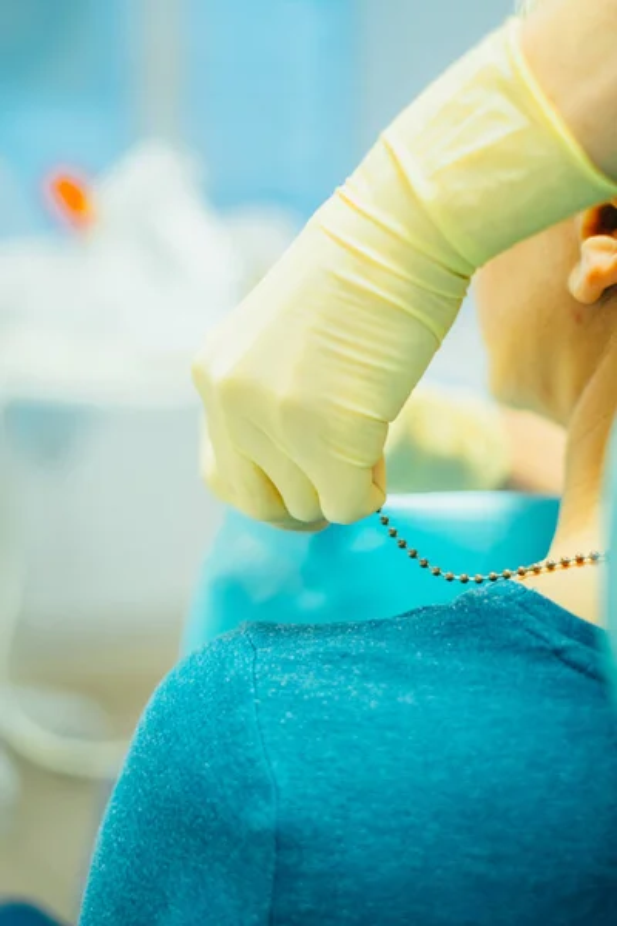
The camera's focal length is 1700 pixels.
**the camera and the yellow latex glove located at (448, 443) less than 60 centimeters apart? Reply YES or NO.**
NO

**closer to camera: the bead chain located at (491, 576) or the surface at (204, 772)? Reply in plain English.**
The nearer to the camera, of the bead chain located at (491, 576) and the surface at (204, 772), is the surface at (204, 772).

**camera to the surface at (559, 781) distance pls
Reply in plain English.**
From the lens, the surface at (559, 781) is about 51.9 centimeters away.

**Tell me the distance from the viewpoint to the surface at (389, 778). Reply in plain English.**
Relative to the camera, the surface at (389, 778) sits at a depth of 51.6 centimeters.

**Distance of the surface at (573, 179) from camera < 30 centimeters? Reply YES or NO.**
NO

